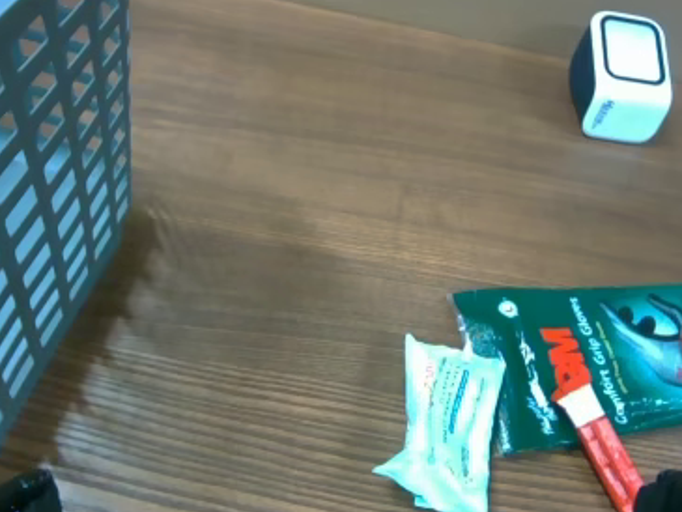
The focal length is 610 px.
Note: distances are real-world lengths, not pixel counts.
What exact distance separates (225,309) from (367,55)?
14.89 inches

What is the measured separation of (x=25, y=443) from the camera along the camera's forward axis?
383 mm

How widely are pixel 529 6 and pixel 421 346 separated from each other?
49.5 cm

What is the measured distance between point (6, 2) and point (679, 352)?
1.665 ft

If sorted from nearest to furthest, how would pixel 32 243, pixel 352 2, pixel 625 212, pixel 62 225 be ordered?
pixel 32 243 < pixel 62 225 < pixel 625 212 < pixel 352 2

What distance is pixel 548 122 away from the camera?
678 mm

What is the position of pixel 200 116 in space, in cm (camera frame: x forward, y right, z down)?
(59.9, -13.5, -13.4)

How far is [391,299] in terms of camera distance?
1.625 ft

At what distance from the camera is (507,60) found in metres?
0.74

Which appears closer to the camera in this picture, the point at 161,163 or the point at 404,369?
the point at 404,369

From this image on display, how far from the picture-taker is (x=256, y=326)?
0.46 m

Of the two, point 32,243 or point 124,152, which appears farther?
point 124,152

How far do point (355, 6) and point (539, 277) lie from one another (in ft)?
1.37

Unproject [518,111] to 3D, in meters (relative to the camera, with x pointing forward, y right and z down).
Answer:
(0.682, 0.200, -0.162)

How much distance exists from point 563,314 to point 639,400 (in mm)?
88

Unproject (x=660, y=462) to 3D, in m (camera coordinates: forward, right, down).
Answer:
(0.438, 0.240, 0.155)

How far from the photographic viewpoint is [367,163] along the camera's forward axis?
0.59 m

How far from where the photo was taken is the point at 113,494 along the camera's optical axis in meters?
0.37

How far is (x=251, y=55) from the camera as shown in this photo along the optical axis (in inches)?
26.39

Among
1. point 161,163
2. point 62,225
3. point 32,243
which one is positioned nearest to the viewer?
point 32,243

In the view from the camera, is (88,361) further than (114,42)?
Yes

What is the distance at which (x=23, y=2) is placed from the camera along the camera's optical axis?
8.74 inches

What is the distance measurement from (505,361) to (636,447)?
118 millimetres
